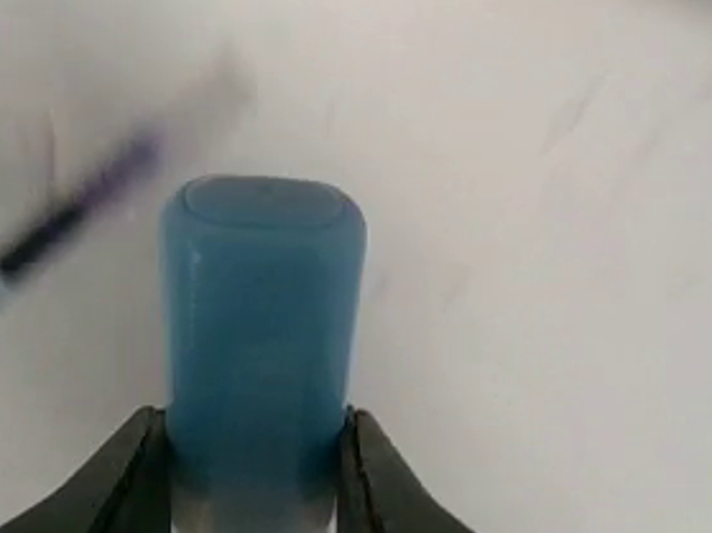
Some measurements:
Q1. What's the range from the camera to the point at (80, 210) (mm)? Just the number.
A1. 267

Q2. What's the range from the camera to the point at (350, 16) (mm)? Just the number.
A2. 266

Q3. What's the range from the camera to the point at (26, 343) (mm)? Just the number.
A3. 278

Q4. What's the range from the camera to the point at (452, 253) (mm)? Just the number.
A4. 293

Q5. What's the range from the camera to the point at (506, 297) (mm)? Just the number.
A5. 301

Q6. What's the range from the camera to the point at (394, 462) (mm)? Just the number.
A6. 120

